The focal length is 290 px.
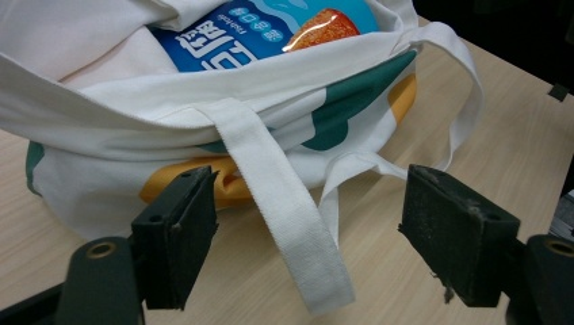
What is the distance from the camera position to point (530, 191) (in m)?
0.297

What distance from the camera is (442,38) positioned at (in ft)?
0.754

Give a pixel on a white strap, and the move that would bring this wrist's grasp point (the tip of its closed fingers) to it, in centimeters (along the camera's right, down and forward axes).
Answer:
(283,217), offset (-1.1, 1.6, 1.5)

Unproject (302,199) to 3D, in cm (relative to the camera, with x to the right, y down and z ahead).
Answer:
(0.7, 1.6, 13.1)

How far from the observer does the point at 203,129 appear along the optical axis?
0.507 feet

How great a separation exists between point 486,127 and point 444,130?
0.211ft

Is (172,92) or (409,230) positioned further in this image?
(172,92)

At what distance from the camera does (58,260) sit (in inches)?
7.19

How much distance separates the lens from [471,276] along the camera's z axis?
0.070 metres

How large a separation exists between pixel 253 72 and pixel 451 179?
5.25 inches

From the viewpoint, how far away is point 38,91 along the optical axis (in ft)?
0.412

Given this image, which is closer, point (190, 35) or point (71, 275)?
point (71, 275)

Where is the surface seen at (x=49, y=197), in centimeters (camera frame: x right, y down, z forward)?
(-13.7, 2.0, 16.8)

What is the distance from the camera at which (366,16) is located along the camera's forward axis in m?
0.265

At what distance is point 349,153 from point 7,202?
0.783 ft

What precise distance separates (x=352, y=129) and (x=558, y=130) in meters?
0.329

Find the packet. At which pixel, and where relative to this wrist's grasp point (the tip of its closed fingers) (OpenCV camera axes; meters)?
[271, 31], offset (-0.022, -0.113, 0.122)

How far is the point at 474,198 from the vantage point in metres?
0.076

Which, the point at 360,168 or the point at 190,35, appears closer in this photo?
the point at 360,168
